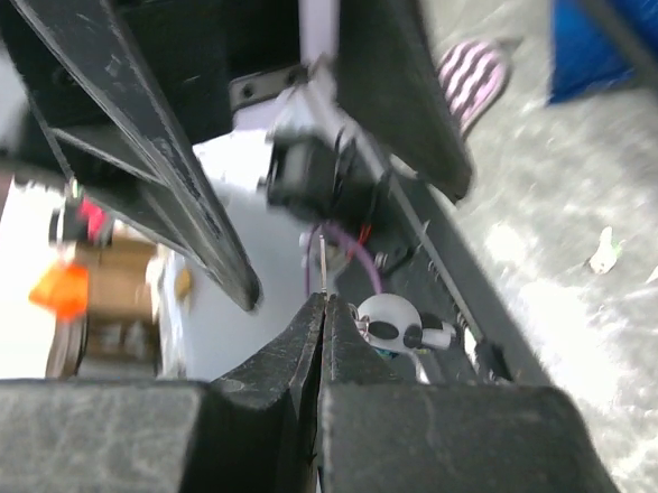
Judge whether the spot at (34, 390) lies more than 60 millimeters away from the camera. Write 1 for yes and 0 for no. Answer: 0
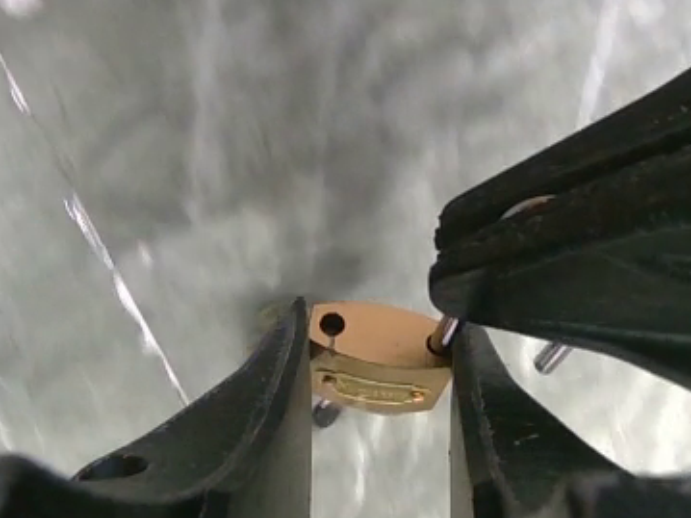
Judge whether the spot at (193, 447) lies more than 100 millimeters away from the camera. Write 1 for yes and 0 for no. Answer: 0
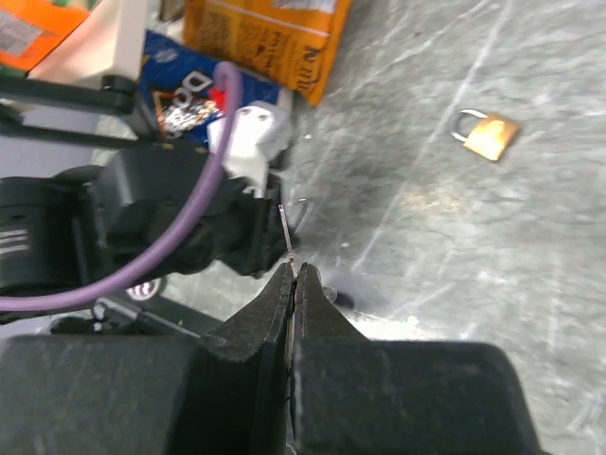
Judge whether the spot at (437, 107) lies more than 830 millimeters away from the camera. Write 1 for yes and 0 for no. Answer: 0
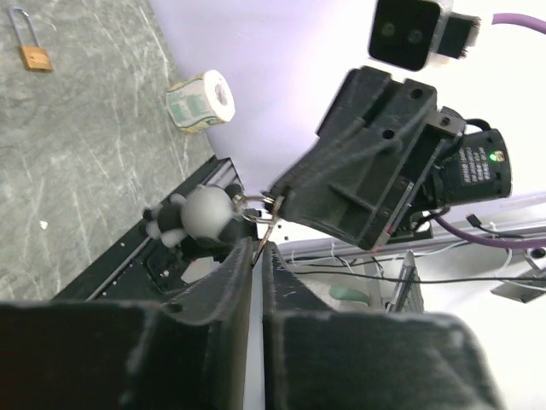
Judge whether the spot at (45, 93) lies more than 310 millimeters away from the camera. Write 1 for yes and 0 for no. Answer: 1
